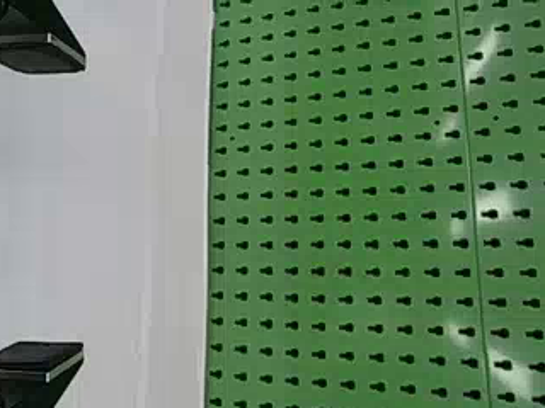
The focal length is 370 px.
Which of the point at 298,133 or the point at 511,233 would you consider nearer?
the point at 511,233

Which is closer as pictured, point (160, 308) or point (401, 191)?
point (160, 308)

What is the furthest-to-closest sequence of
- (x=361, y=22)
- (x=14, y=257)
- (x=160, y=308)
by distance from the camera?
1. (x=361, y=22)
2. (x=160, y=308)
3. (x=14, y=257)

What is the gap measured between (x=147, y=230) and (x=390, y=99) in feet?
1.696

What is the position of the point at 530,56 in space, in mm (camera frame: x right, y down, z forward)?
(473, -270, 682)

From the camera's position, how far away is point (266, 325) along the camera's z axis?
72.1cm

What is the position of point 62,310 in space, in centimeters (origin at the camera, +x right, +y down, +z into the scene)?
(-23.3, 11.8, 39.7)

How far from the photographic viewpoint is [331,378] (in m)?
0.665

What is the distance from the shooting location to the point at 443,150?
0.688 metres

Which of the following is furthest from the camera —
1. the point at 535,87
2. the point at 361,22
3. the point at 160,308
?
the point at 361,22

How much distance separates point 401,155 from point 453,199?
12.3cm

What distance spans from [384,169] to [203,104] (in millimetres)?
389

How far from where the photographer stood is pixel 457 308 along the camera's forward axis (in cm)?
63.9

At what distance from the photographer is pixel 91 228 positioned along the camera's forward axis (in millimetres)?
442

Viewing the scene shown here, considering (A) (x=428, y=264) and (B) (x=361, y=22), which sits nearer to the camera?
(A) (x=428, y=264)

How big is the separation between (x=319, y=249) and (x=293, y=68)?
1.255ft

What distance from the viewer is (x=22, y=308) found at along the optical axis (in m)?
0.350

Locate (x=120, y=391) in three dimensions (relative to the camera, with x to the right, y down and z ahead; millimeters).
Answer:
(-206, 255, 485)

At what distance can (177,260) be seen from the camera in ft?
2.123

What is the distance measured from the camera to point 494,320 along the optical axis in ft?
2.048

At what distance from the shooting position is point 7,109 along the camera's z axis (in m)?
0.337

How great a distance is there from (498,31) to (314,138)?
39.7cm

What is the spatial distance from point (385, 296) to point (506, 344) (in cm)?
20.4
